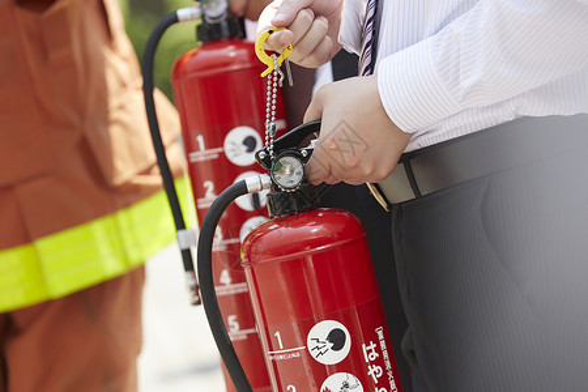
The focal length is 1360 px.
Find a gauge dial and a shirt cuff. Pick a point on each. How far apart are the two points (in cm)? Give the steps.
Gauge dial: pixel (288, 173), depth ≈ 145.1 cm
Shirt cuff: pixel (414, 89), depth ≈ 132.4 cm
Gap across the image ≈ 14.7 cm
Depth gap = 145.1 − 132.4 = 12.7 cm
Distance = √(gap across the image² + depth gap²) = √(14.7² + 12.7²) = 19.4 cm
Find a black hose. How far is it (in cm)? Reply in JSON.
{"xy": [156, 132], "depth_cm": 191.5}
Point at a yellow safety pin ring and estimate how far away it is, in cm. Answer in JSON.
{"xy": [264, 54], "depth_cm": 150.4}
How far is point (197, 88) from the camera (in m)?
1.820
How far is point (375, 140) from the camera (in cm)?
135.8
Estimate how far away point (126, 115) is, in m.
2.196
